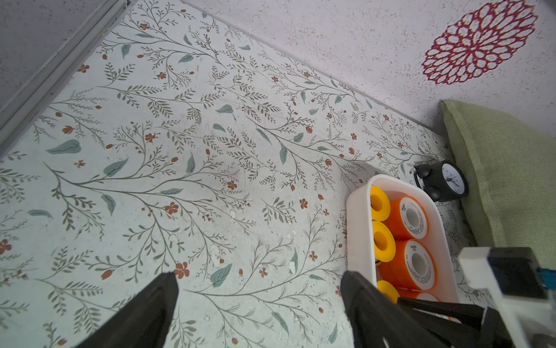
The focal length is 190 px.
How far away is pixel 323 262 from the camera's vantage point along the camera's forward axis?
306 mm

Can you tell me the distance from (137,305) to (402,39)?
58.5 centimetres

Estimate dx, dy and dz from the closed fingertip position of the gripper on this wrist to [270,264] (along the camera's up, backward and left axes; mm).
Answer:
(-74, -184, -9)

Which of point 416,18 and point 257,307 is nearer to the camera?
point 257,307

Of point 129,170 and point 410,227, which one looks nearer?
point 129,170

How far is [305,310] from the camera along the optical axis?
0.893 feet

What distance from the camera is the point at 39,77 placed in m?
0.273

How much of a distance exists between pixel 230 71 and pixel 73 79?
23.9cm

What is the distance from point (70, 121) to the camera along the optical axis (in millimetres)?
261

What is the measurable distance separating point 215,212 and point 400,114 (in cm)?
52.8

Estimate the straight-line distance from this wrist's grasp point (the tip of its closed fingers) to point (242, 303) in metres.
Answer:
0.192

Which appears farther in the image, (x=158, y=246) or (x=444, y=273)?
(x=444, y=273)

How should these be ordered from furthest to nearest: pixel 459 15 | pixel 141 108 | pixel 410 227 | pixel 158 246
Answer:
pixel 459 15 > pixel 410 227 > pixel 141 108 > pixel 158 246

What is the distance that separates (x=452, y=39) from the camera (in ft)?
1.341

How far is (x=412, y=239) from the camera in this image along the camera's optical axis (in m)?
0.326

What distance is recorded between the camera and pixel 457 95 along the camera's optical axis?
1.664 feet

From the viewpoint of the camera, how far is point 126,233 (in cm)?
23.8

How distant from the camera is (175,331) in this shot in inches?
8.67

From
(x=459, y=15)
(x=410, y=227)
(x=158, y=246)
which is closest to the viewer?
(x=158, y=246)

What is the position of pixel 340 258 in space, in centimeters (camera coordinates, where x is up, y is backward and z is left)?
(-13.2, -31.9, -12.4)

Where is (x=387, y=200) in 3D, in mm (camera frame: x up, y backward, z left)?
(-46, -338, -215)

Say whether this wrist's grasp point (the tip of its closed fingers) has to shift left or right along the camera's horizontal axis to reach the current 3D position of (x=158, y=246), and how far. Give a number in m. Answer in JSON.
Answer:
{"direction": "left", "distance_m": 0.132}

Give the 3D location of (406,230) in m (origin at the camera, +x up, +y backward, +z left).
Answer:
(-0.090, -0.321, -0.234)

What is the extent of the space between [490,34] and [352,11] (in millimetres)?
281

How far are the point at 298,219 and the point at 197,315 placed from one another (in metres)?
0.183

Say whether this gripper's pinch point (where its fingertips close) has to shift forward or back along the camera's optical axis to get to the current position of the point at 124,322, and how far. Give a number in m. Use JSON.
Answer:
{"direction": "back", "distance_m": 0.031}

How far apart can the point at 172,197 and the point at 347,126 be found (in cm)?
37.5
